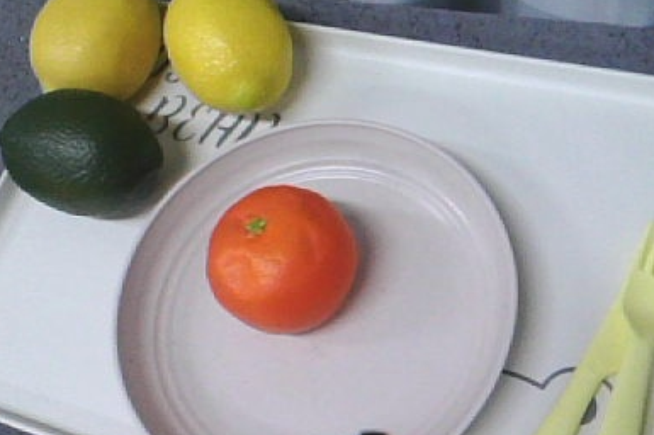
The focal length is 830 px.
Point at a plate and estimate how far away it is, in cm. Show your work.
Position in the image: (233, 398)
Edges: (119, 355), (514, 260)
Span in the image = √((514 − 119)² + (355 − 260)²) = 406 px
Real span ≈ 19.5 cm
Depth = focal length × real span ÷ span in the image = 830 × 19.5 ÷ 406 = 39.9 cm
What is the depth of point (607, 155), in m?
0.420
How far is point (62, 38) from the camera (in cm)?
45.1
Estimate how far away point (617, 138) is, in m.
0.422
